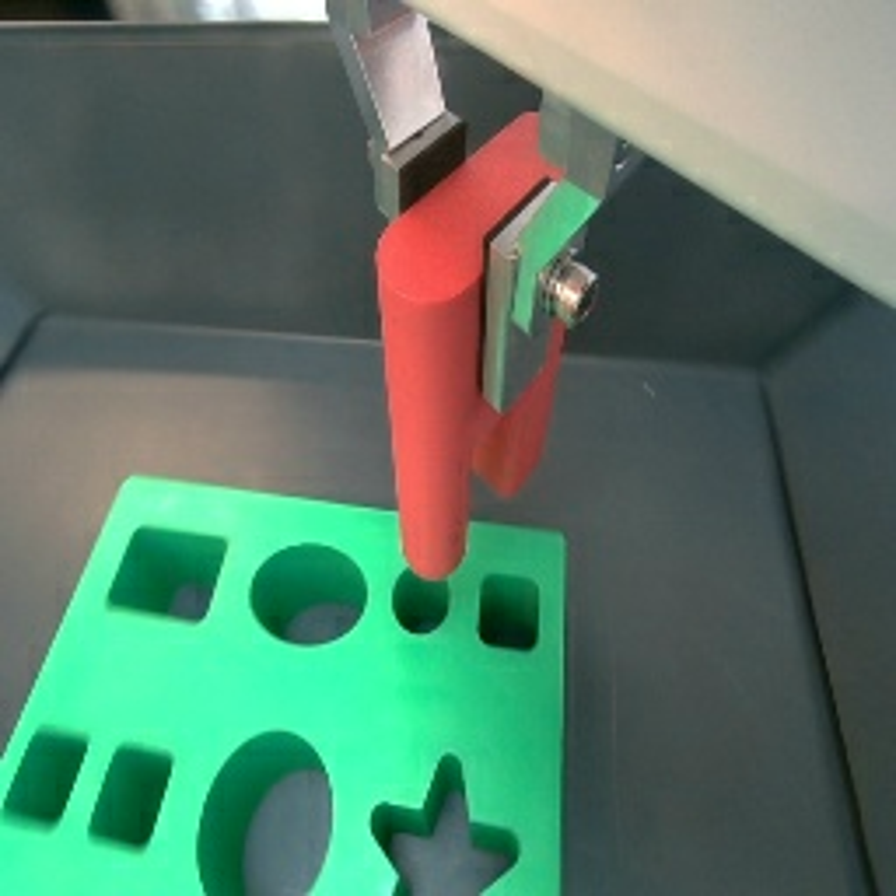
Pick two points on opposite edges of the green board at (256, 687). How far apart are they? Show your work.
Physical span ≈ 22.9 cm
Endpoints: (36, 687), (561, 687)
Apparent span = 561 − 36 = 525 px
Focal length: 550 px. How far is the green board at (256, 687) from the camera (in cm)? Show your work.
Depth = focal length × physical span ÷ apparent span = 550 × 22.9 ÷ 525 = 24.0 cm
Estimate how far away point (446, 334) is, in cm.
12.0
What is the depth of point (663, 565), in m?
0.303
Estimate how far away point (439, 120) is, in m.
0.131
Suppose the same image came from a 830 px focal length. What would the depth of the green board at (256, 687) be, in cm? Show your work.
Depth = focal length × physical span ÷ apparent span = 830 × 22.9 ÷ 525 = 36.2 cm
